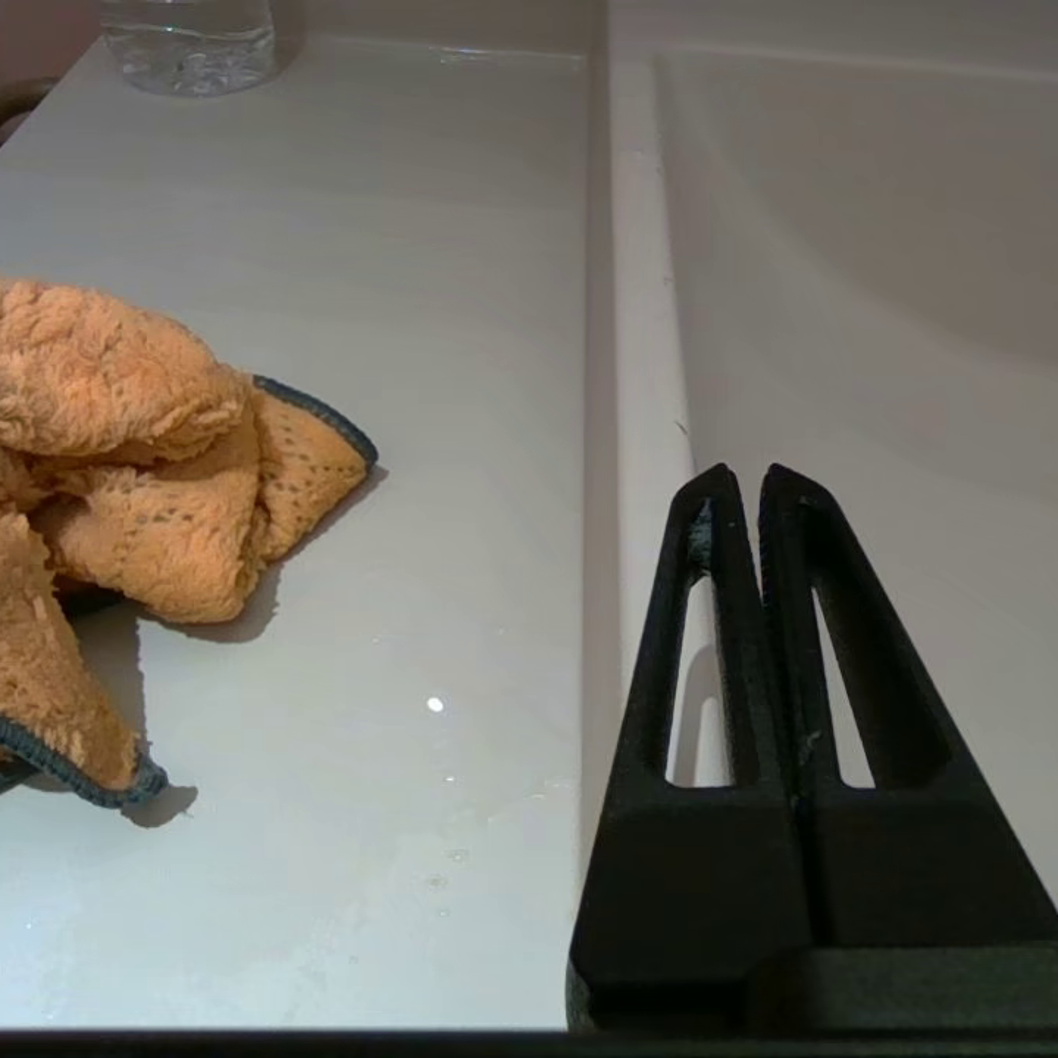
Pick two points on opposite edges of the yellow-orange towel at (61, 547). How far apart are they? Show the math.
True size ≈ 10.9 cm
Edges: (34, 281), (87, 800)
Apparent size = √((87 - 34)² + (800 - 281)²) = 522 px
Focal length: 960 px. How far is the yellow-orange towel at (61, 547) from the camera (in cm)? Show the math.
Depth = focal length · true size / apparent size = 960 · 10.9 / 522 = 20.0 cm
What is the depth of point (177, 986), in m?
0.18
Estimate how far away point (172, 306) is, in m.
0.31
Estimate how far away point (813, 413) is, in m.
0.35
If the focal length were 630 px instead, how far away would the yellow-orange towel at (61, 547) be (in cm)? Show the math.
Depth = focal length · true size / apparent size = 630 · 10.9 / 522 = 13.2 cm
